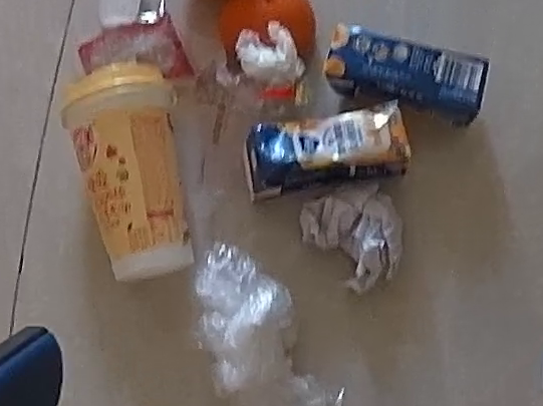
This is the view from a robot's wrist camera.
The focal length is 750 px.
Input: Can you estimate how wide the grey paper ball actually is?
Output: 6.1 cm
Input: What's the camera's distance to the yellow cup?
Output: 48.7 cm
